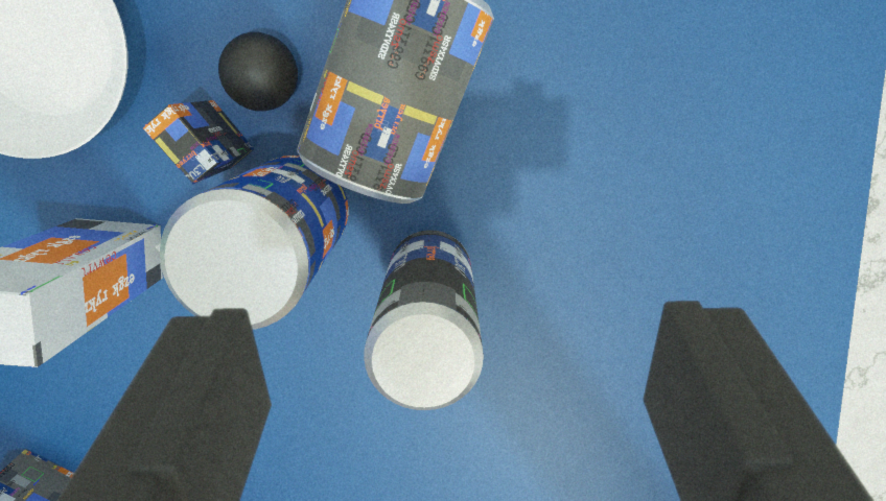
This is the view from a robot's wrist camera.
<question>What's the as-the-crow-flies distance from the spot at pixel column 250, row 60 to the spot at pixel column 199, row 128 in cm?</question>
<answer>~4.5 centimetres</answer>
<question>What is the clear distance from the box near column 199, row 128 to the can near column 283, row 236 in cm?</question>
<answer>~1.0 centimetres</answer>
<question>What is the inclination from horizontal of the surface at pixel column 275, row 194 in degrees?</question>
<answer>~90 degrees</answer>
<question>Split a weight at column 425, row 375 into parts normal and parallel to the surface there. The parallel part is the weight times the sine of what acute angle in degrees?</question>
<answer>~0 degrees</answer>
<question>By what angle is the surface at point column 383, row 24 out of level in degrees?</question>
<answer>~19 degrees</answer>
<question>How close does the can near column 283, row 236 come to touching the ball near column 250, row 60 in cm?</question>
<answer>~2.8 centimetres</answer>
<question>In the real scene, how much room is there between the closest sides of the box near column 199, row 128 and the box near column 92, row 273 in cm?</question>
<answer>~6.2 centimetres</answer>
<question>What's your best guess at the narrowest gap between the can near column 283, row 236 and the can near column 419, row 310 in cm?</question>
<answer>~3.4 centimetres</answer>
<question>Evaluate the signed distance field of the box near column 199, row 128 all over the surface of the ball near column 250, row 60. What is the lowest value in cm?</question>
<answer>~1.6 centimetres</answer>
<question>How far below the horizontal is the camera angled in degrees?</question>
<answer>~74 degrees</answer>
